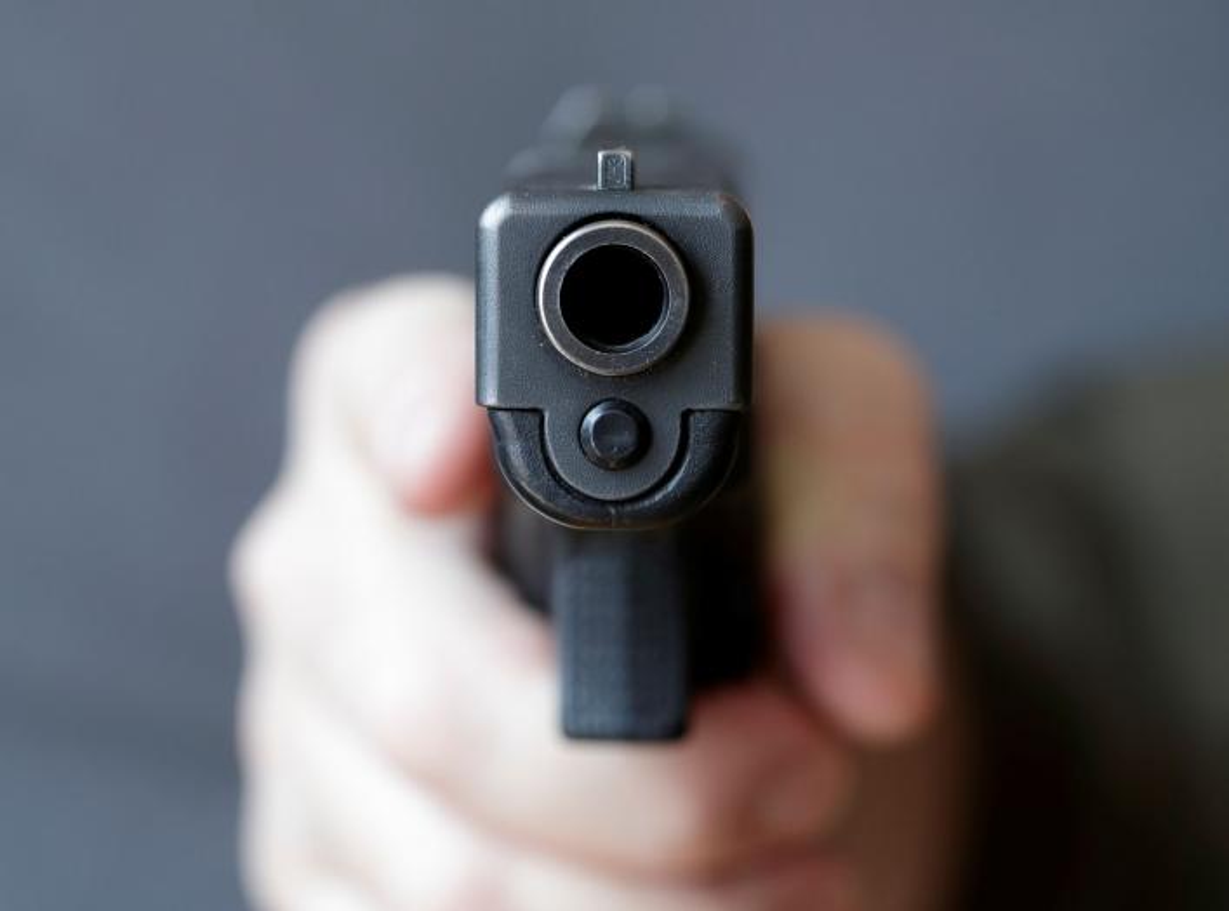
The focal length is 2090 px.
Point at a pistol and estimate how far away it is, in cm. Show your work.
Pixel: (623, 411)
Edge pixels: (602, 98), (649, 739)
Span in the image = √((649 - 602)² + (739 - 98)²) = 643 px
True span ≈ 8.5 cm
Depth = focal length × true span / span in the image = 2090 × 8.5 / 643 = 27.6 cm
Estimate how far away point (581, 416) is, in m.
0.274
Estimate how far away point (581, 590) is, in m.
0.348
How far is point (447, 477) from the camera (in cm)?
40.5
